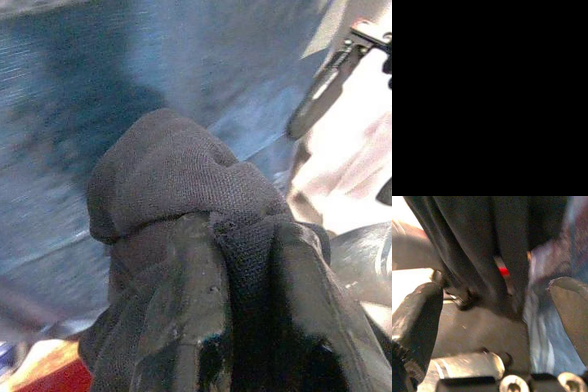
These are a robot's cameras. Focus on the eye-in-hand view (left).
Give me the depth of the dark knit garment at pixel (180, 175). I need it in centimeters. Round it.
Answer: roughly 10 centimeters
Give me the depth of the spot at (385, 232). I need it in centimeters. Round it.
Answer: roughly 35 centimeters
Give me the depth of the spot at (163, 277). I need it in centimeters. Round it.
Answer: roughly 7 centimeters
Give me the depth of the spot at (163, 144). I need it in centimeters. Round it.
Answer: roughly 12 centimeters
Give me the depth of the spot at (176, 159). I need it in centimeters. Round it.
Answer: roughly 11 centimeters
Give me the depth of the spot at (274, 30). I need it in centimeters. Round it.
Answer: roughly 27 centimeters
